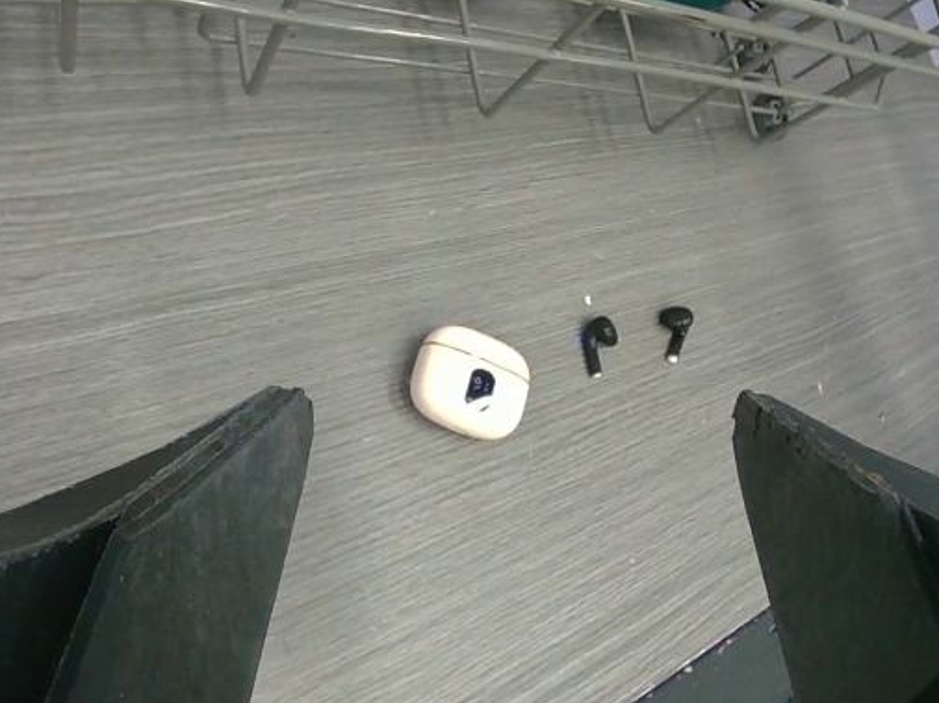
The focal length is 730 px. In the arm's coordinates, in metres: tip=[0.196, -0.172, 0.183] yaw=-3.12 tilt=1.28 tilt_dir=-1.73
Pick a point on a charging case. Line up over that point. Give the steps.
Charging case: at (468, 384)
Where the gripper would land: (303, 492)
Gap right in the picture ≈ 0.059 m
Gap up in the picture ≈ 0.046 m
Picture right, in the arm's axes = (cos(yaw), sin(yaw)) = (cos(-3.12), sin(-3.12)) = (-1.000, -0.022)
Picture up, in the arm's axes = (-sin(yaw), cos(yaw)) = (0.022, -1.000)
Move = gap right × picture right + gap up × picture up = 0.059 × (-1.000, -0.022) + 0.046 × (0.022, -1.000) = (-0.058, -0.047) m
New position = tip + move = (0.196, -0.172) + (-0.058, -0.047) = (0.138, -0.219) m
Distance to move = √((-0.058)² + (-0.047)²) = 0.075 m
Already lined up (within 0.02 m)? 0.075 ≥ 0.02, so no
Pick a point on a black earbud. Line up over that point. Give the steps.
Black earbud: at (600, 331)
Where the gripper would land: (303, 492)
Gap right in the picture ≈ 0.139 m
Gap up in the picture ≈ 0.088 m
Picture right, in the arm's axes = (cos(yaw), sin(yaw)) = (cos(-3.12), sin(-3.12)) = (-1.000, -0.022)
Picture up, in the arm's axes = (-sin(yaw), cos(yaw)) = (0.022, -1.000)
Move = gap right × picture right + gap up × picture up = 0.139 × (-1.000, -0.022) + 0.088 × (0.022, -1.000) = (-0.137, -0.091) m
New position = tip + move = (0.196, -0.172) + (-0.137, -0.091) = (0.059, -0.263) m
Distance to move = √((-0.137)² + (-0.091)²) = 0.164 m
Already lined up (within 0.02 m)? 0.164 ≥ 0.02, so no
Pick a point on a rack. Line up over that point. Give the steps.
Rack: at (843, 47)
Where the gripper would land: (303, 492)
Gap right in the picture ≈ 0.198 m
Gap up in the picture ≈ 0.206 m
Picture right, in the arm's axes = (cos(yaw), sin(yaw)) = (cos(-3.12), sin(-3.12)) = (-1.000, -0.022)
Picture up, in the arm's axes = (-sin(yaw), cos(yaw)) = (0.022, -1.000)
Move = gap right × picture right + gap up × picture up = 0.198 × (-1.000, -0.022) + 0.206 × (0.022, -1.000) = (-0.193, -0.210) m
New position = tip + move = (0.196, -0.172) + (-0.193, -0.210) = (0.003, -0.382) m
Distance to move = √((-0.193)² + (-0.210)²) = 0.285 m
Already lined up (within 0.02 m)? 0.285 ≥ 0.02, so no
